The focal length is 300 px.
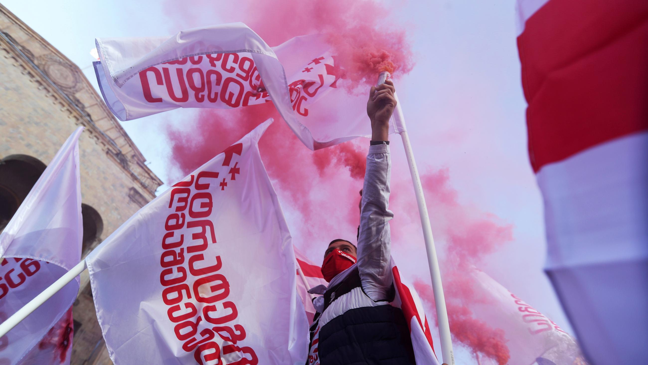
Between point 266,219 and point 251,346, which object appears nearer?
point 251,346

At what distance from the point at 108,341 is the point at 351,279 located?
85.8 inches

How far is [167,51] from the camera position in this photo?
9.69 ft

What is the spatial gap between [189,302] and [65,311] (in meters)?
2.45

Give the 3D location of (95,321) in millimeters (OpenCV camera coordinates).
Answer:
(-6751, 4103, 8750)

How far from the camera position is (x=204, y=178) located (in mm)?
3518

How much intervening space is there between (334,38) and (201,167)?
2663mm

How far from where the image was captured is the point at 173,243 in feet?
10.3

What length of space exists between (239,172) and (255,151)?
36 centimetres

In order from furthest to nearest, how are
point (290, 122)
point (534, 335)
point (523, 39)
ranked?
point (534, 335), point (290, 122), point (523, 39)

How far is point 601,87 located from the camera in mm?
796

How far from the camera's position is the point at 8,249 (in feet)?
12.2

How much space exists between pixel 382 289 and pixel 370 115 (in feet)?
5.02

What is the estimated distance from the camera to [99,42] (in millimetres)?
2875

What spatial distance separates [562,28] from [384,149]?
4.93 feet

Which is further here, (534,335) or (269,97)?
(534,335)

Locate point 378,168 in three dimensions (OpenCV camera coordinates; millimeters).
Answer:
(450, -118, 2457)

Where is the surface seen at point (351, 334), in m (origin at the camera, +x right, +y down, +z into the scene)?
(0.20, 1.11, 2.16)

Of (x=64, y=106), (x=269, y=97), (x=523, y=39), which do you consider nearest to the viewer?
(x=523, y=39)

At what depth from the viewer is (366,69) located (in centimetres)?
418

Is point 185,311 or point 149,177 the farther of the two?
point 149,177

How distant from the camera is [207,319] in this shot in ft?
9.55

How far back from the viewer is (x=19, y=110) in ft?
27.0
